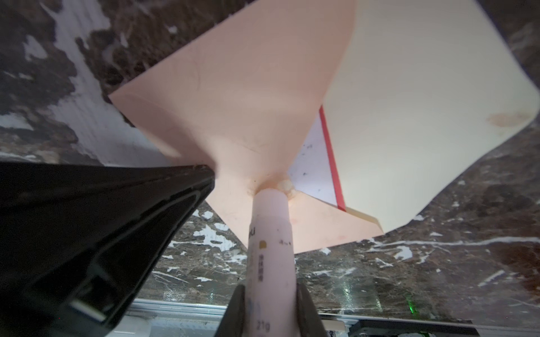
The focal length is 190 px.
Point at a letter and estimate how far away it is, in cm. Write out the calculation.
Pixel: (314, 163)
Edges: (289, 168), (334, 158)
Size in the image = sqrt((334 - 289)^2 + (168 - 158)^2) = 46 px
Real size: about 2.6 cm
Depth = focal length * real size / size in the image = 190 * 2.6 / 46 = 10.7 cm
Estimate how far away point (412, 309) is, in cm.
26.4
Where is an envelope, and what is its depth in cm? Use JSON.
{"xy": [248, 87], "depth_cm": 8.4}
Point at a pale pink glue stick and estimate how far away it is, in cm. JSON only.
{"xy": [270, 233], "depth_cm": 9.6}
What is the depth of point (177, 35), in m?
0.075
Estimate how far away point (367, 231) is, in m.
0.150
